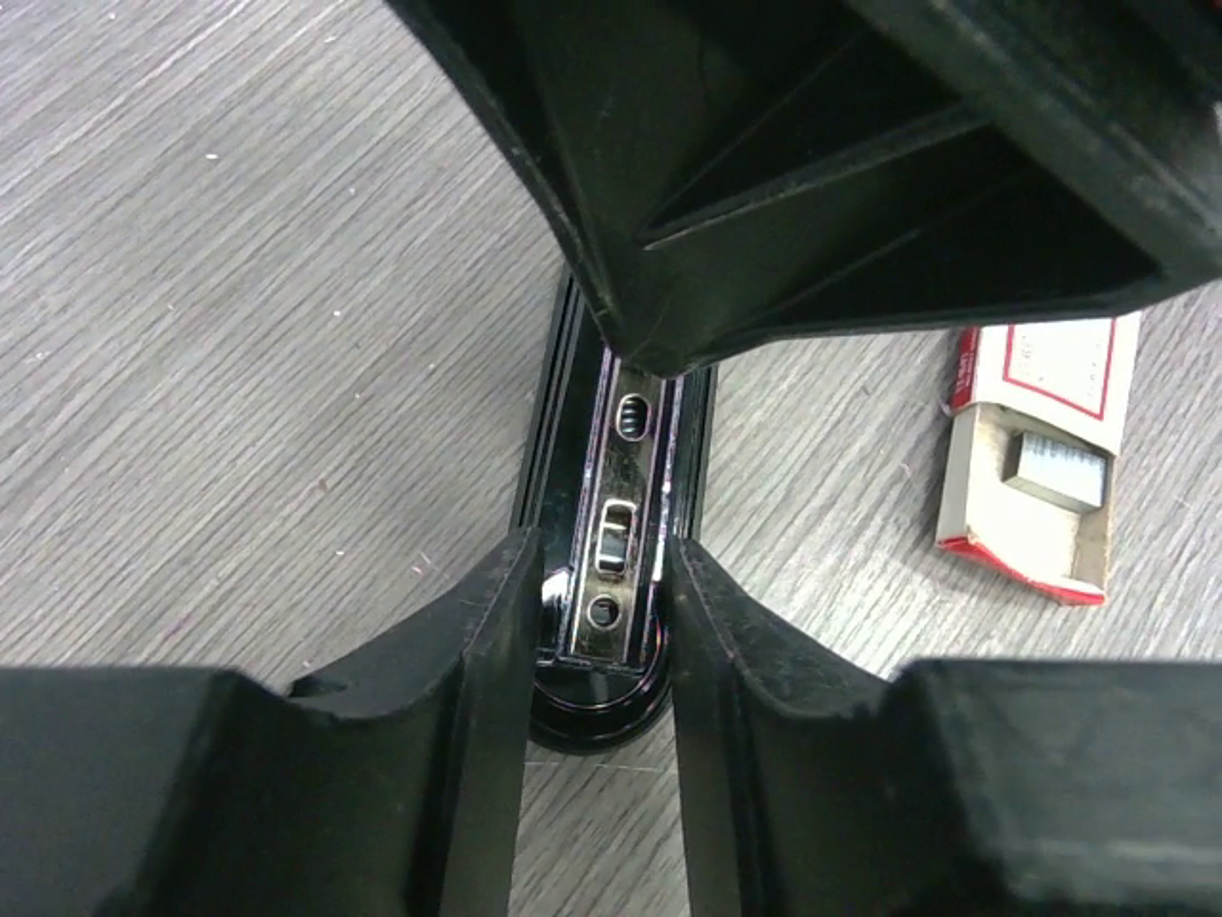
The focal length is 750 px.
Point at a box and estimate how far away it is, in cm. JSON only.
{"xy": [1041, 390], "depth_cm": 16.7}
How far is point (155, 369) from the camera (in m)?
0.167
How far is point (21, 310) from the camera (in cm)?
16.9
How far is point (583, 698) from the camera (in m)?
0.134
